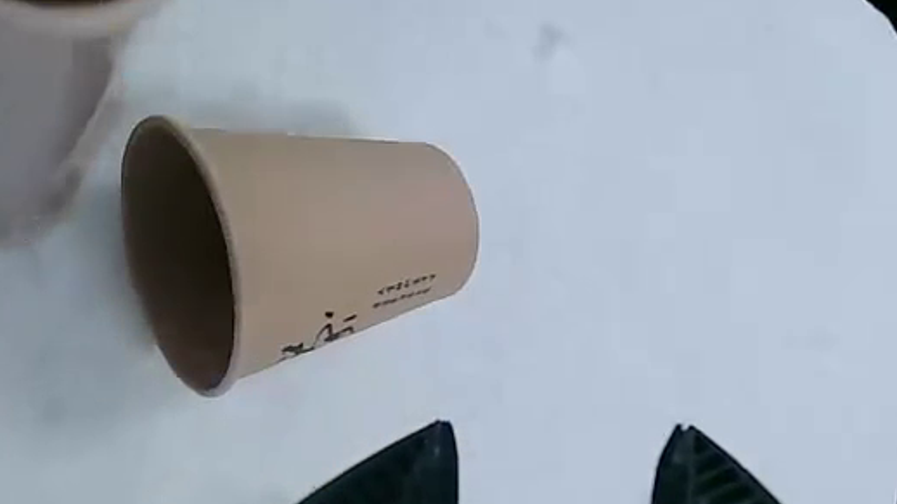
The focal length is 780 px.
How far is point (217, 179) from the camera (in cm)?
18.0
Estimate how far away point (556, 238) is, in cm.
33.0
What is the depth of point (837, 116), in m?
0.45
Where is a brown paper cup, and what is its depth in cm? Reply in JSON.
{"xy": [276, 245], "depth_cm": 18.7}
